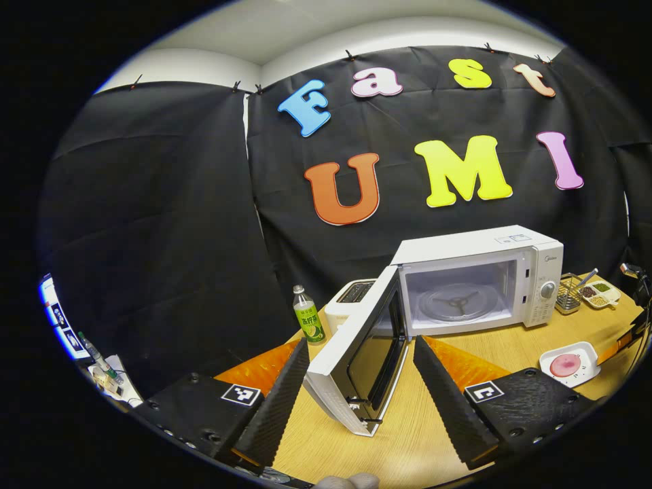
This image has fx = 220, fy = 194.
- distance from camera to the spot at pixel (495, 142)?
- Close to 21.3 in.
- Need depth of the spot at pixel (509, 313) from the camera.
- Estimated at 14.3 in.
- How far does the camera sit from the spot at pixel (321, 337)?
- 21.8 in or so.
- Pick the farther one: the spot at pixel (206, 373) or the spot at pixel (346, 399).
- The spot at pixel (206, 373) is further.
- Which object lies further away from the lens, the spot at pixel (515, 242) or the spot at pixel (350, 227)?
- The spot at pixel (350, 227) is deeper.
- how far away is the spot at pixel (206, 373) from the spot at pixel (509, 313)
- approx 43.5 in
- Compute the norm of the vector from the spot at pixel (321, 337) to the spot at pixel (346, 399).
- I'd say 15.6 in.
